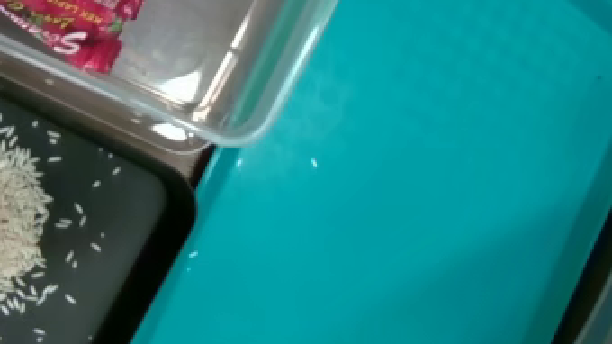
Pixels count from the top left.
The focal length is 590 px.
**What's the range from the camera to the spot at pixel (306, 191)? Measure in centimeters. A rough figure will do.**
38 centimeters

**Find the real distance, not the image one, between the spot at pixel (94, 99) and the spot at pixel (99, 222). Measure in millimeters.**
69 millimeters

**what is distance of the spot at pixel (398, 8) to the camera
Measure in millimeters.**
382 millimeters

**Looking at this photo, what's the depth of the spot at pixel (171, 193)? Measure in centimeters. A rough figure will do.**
34 centimeters

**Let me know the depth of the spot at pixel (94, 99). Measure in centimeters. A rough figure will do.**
32 centimeters

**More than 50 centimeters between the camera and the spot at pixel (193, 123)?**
No

